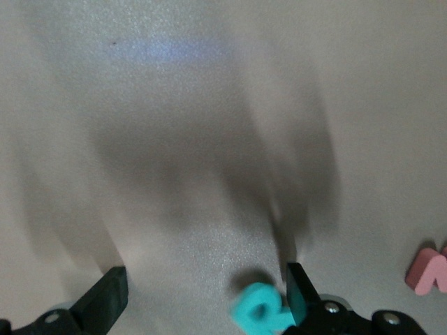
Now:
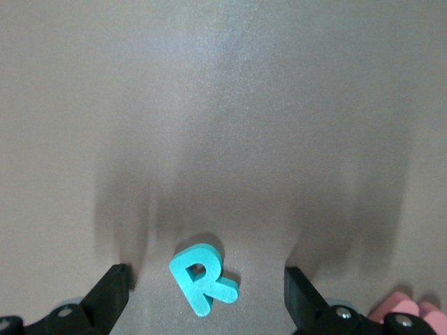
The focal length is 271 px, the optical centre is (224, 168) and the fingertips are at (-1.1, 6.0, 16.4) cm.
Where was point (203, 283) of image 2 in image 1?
[265, 322]
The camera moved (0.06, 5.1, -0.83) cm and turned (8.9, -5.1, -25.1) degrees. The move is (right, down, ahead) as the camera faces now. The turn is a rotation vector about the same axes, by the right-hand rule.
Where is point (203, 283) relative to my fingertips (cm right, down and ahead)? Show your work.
Same point in image 1: (265, 322)
Lens distortion: small
Corrected for the turn = (265, 322) rotated by (-8.9, 5.1, 25.1) degrees = (207, 393)
Parallax in y = 393 - 283 = 110 px
Pixels from centre = 393 - 168 = 225 px
Depth = (focal length * move down - pixels from centre * move ahead) / parallax = (271 * 5.1 - 225 * (-0.83)) / 110 = (1382.1 - (-186.75)) / 110 = 1568.85 / 110 = 14.3 cm
Right of the camera = (x - centre x) * depth / focal length = (203 - 224) * 14.3 / 271 = -1.1 cm
Down from the camera = (y - centre y) * depth / focal length = (283 - 168) * 14.3 / 271 = 6.1 cm
Offset = (right, down, depth) - fingertips = (-1.1, 6.1, 14.3) - (-1.1, 6.0, 16.4) = (0.0, 0.1, -2.1) cm
Between the fingers? yes
